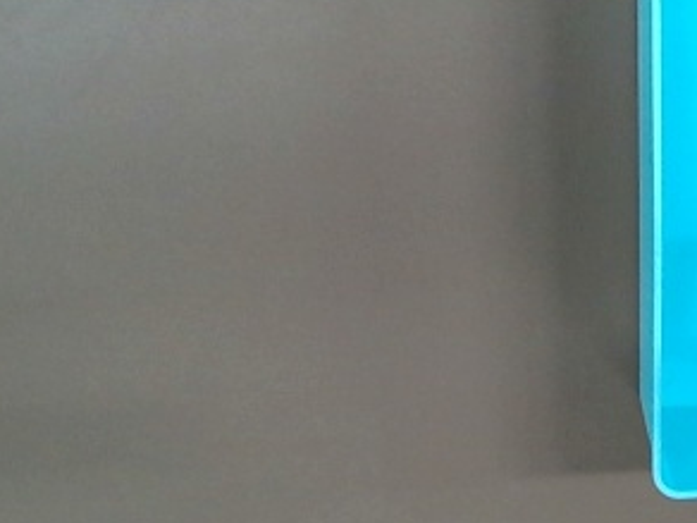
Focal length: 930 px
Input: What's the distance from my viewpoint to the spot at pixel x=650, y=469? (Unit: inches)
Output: about 22.5 inches
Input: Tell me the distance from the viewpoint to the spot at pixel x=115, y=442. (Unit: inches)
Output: about 24.3 inches
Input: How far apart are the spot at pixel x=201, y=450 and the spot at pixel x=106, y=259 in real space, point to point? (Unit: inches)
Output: about 5.3 inches
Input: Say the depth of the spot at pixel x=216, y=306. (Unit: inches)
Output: about 23.1 inches
